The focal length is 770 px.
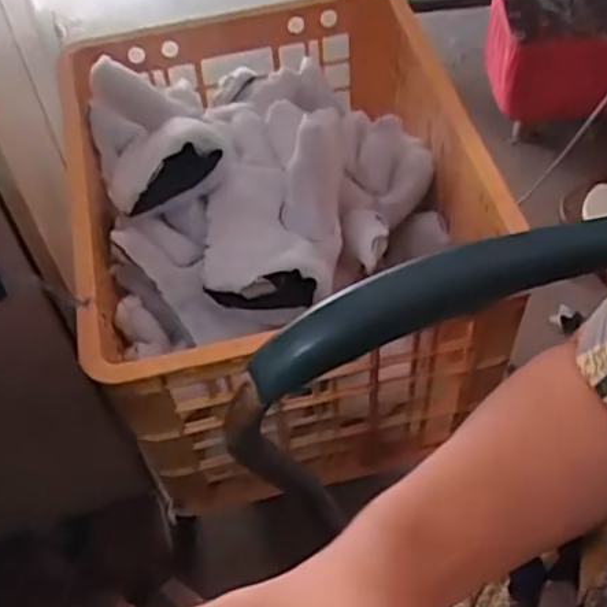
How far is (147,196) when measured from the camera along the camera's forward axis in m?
0.708

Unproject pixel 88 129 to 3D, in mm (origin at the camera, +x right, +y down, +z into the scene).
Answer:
(-224, -179, 815)

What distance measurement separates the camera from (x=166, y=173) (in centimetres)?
70.3

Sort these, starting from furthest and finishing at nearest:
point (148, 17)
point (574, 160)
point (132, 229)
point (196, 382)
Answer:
point (148, 17) > point (574, 160) > point (132, 229) > point (196, 382)

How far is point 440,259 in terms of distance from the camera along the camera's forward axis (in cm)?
43.4

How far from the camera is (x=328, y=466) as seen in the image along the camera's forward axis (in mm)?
806

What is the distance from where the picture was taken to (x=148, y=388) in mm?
595

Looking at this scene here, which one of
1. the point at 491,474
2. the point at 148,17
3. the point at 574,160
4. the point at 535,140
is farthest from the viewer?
the point at 148,17

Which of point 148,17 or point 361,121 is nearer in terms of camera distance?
point 361,121

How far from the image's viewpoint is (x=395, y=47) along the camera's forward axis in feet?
2.926

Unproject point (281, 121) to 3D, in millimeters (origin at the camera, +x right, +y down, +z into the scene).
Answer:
(-23, -184, 802)

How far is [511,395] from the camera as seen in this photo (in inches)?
14.06

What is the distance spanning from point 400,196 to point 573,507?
0.528 m

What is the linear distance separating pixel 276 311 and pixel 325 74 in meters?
0.358

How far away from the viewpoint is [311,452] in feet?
2.484

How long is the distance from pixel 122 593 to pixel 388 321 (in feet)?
2.435

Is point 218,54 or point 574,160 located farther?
point 574,160

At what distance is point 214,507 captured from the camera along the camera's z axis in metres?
0.818

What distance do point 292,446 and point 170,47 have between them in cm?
46.5

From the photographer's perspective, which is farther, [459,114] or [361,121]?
[361,121]

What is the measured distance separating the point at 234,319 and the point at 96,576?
51.9 cm

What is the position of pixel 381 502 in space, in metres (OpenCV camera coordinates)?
(0.029, 0.074, 0.280)

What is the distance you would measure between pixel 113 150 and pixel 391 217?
30.2 cm
